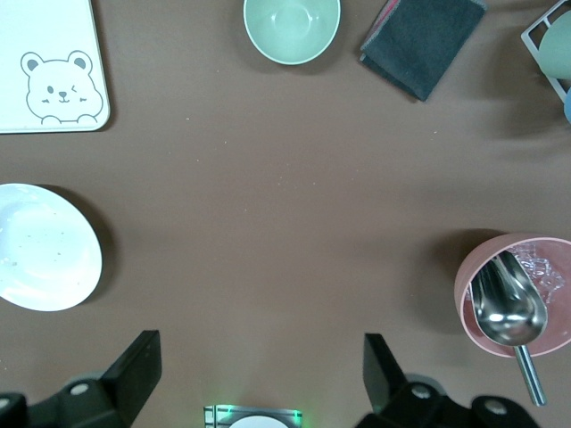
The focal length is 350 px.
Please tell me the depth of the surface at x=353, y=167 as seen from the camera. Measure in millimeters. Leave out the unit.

535

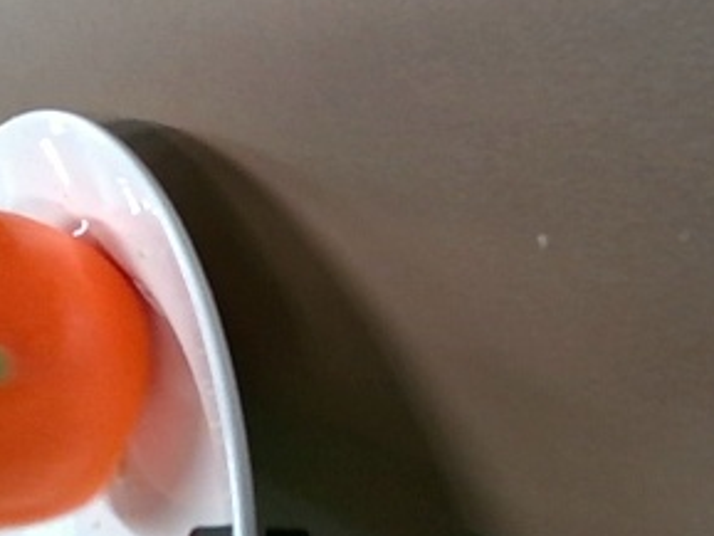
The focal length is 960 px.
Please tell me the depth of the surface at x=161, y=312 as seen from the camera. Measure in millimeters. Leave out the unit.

208

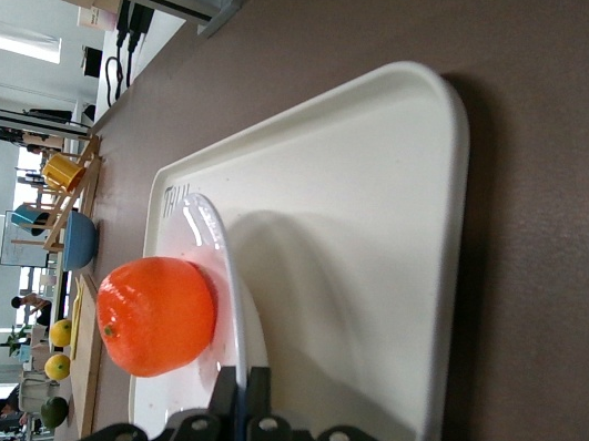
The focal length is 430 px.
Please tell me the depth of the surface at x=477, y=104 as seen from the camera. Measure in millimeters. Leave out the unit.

138

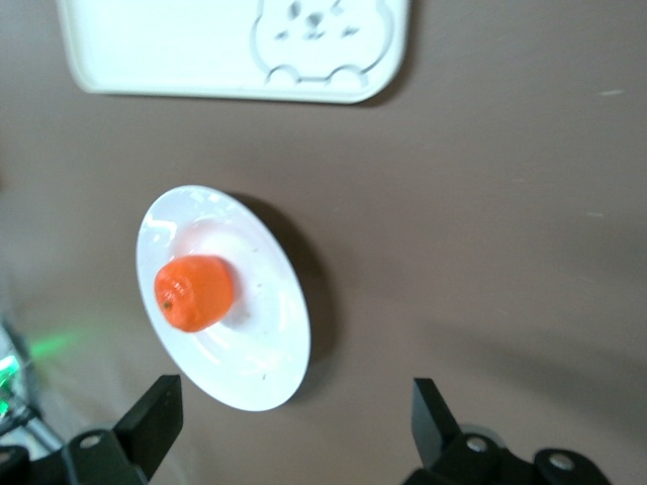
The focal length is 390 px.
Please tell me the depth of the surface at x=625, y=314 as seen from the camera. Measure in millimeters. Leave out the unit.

222

